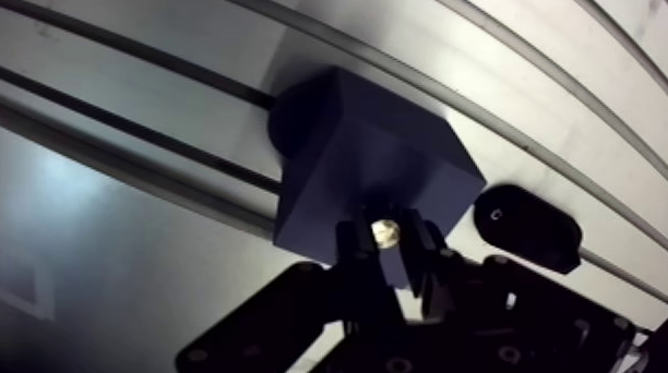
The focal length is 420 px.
(1) What's the range from the camera to the slotted aluminium tabletop at (123, 272)? [m]
Solution: 0.284
(2) Which of pixel (78, 214) and the matte dark-blue block at (364, 161) is at the front, depth-wise?
Solution: matte dark-blue block at (364, 161)
(3) What's nearer the camera in this picture, pixel (21, 266) or pixel (74, 101)?
Solution: pixel (74, 101)
(4) Of pixel (99, 8) and pixel (206, 262), which has the smaller depth?
Solution: pixel (99, 8)
(5) What's the camera depth reading for pixel (519, 117)? [m]
Solution: 0.243
(6) Let me know whether pixel (162, 244) is farther from the camera than 0.5 metres. Return a boolean.
Solution: false
(7) Roughly how far is pixel (21, 266) from the matte dark-blue block at (364, 161) in the actual scene? [m]
Solution: 0.310
